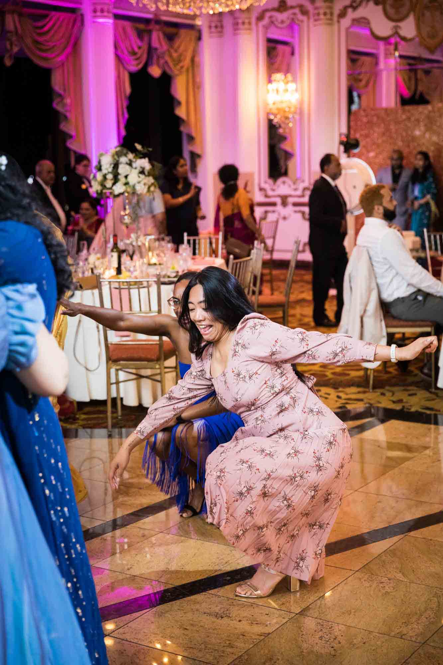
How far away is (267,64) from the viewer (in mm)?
12211

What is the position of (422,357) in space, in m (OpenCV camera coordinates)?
(1.60, 0.20, 6.69)

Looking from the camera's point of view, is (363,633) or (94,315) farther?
(94,315)

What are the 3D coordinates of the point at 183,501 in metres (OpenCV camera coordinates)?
(-0.16, 0.69, 3.46)

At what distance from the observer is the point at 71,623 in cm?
159

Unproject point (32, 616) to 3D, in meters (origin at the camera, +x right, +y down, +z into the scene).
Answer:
(-0.34, 0.52, 1.54)

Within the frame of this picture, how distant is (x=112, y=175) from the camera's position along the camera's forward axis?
6.01 m

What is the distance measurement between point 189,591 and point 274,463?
57 centimetres

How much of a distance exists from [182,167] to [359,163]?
2944 mm

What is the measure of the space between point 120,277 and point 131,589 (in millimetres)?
2893

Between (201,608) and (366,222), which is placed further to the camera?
(366,222)

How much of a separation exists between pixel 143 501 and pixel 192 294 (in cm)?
135

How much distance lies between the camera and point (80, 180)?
992 centimetres

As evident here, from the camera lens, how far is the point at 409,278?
5.38 meters

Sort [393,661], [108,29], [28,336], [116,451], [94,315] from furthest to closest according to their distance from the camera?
[108,29]
[116,451]
[94,315]
[393,661]
[28,336]

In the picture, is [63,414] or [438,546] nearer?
[438,546]

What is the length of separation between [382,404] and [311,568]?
104 inches

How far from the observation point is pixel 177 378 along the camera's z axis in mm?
5188

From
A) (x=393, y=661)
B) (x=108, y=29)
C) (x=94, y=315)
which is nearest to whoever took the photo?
(x=393, y=661)

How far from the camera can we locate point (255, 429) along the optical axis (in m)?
2.75

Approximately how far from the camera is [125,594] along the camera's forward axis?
2.80m

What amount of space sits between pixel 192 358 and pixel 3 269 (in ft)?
4.76

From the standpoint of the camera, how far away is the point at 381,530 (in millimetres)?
3289
